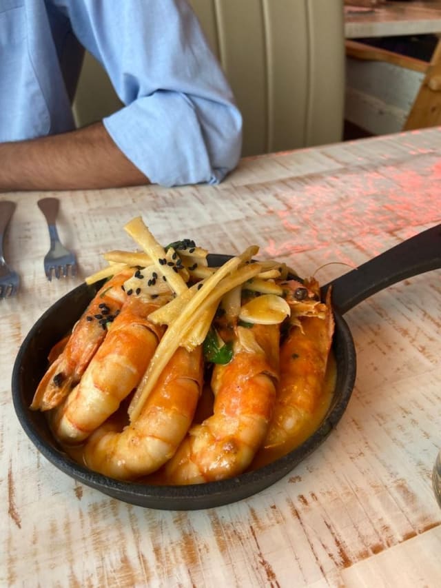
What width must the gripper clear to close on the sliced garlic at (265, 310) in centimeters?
1.5 cm

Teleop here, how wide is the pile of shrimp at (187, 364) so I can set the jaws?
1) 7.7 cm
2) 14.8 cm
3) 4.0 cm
2

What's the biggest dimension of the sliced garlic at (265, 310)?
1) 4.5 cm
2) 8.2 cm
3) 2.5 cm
3

